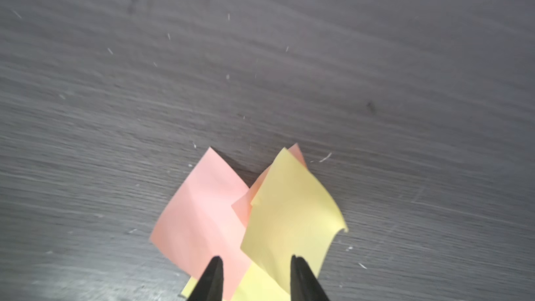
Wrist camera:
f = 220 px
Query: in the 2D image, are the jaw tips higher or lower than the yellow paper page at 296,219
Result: Lower
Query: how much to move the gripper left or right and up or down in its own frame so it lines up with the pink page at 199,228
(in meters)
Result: Left: 0.045 meters / down: 0.035 meters
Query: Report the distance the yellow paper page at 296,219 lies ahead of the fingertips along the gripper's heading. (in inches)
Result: 2.1 inches
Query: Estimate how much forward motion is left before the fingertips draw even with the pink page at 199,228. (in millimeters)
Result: 53 millimeters
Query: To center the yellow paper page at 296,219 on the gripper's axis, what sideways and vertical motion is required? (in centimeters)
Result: Right: 2.3 centimeters / down: 2.6 centimeters
